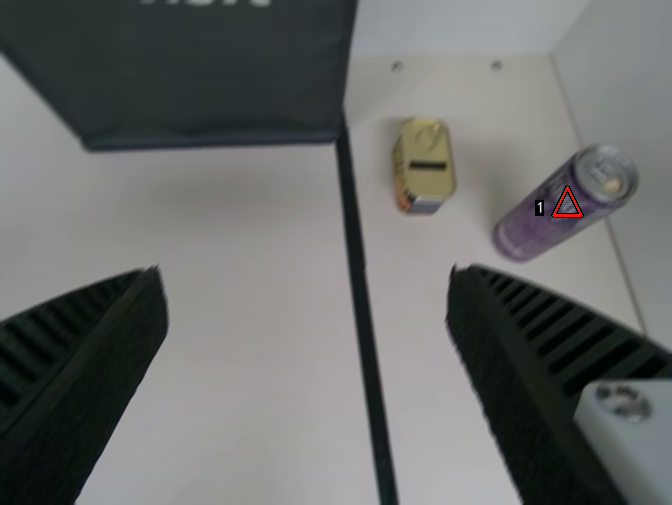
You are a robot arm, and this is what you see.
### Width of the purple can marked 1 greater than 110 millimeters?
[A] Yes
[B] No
[B]

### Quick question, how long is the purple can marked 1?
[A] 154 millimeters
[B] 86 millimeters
[A]

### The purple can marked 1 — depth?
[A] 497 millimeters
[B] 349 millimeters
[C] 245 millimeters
[B]

